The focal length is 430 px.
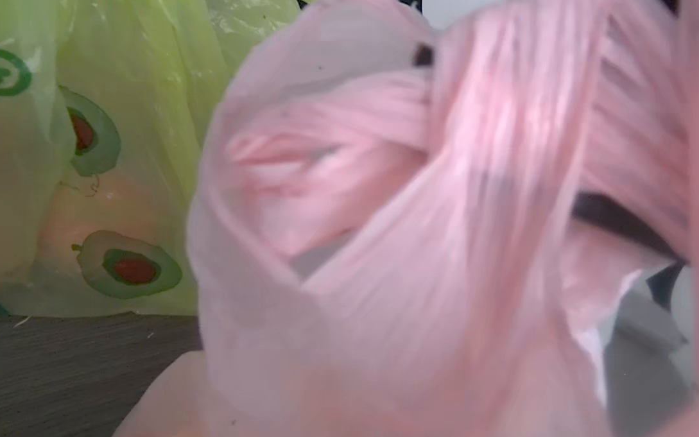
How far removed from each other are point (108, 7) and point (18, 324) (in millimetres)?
188

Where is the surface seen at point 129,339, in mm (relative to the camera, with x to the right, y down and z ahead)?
(-137, 77, 325)

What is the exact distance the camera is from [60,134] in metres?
0.213

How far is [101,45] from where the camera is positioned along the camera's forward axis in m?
0.236

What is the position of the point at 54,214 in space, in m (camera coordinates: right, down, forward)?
(-0.144, 0.000, 0.267)

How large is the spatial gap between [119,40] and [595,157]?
0.793 ft

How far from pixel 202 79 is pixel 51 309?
160 mm

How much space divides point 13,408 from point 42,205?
12.1cm

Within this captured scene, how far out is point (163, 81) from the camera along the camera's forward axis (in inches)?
10.13

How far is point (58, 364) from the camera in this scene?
0.305 metres

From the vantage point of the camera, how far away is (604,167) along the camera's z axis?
0.048 metres

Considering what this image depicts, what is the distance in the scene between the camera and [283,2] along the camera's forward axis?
316 mm

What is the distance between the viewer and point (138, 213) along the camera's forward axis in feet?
0.918

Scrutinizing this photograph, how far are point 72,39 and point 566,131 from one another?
236 mm

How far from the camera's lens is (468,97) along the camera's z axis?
0.169ft

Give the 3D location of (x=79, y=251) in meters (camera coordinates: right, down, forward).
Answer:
(-0.144, 0.019, 0.285)

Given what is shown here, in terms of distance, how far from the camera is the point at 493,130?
51 mm

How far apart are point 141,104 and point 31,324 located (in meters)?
0.152
